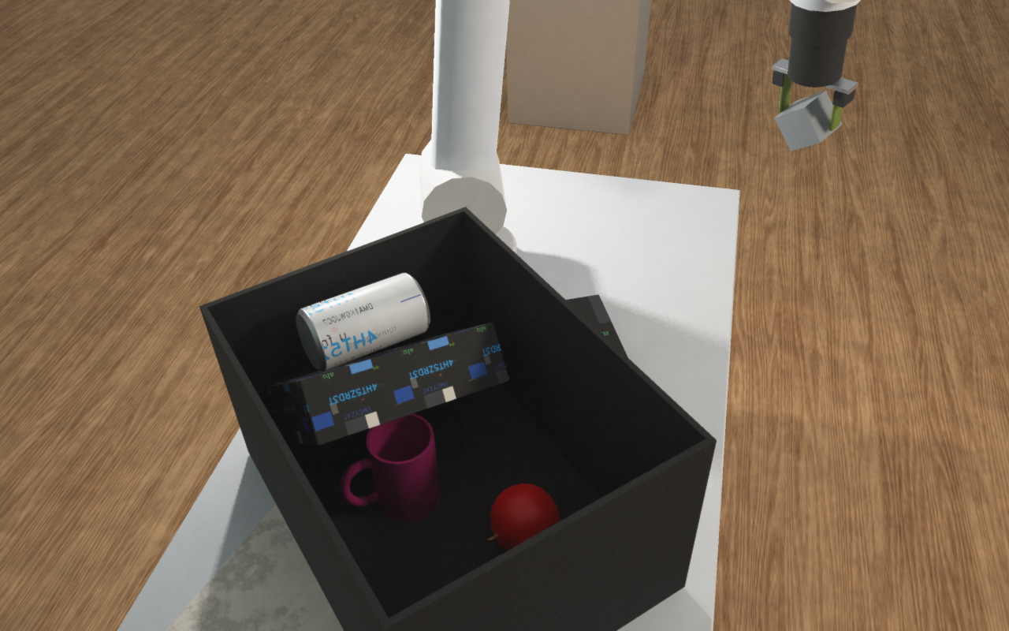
How much more distant from the viewpoint is the block at 806,121 than the point at 462,6 in cm?

15.1

How far would I have to move to get from the mug at 399,480 to the box at 387,386 in a straight line in cm?

10.2

Which is closer to the camera if you compare the box at 387,386 and the point at 255,57?

box at 387,386

What is the Euclidean distance between the can at 363,321 and the point at 255,57 in cm?

275.1

Give me the depth of the mug at 399,480. Measure in cm.

86.2

Depth of the can at 363,321 from the viewer in cm?

85.2

What's the depth of the point at 593,466 in this frame in cm?

91.2

Who's farther from the camera here, the point at 564,506 or the point at 610,285?

point at 610,285

